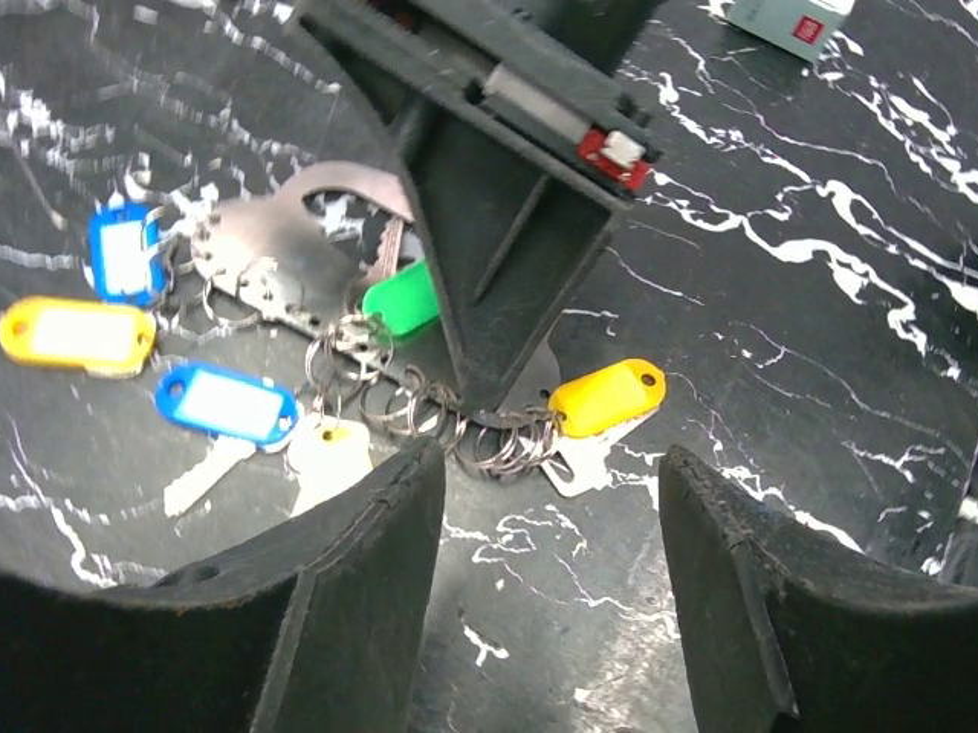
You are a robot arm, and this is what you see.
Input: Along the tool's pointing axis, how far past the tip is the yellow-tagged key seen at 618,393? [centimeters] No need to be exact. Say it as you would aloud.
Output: seven centimetres
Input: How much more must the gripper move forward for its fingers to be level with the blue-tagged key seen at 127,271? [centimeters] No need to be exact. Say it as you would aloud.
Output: ten centimetres
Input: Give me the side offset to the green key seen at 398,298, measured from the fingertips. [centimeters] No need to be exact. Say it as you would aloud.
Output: left by six centimetres
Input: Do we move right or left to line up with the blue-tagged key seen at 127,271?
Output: left
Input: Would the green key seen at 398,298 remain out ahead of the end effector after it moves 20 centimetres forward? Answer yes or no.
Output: no
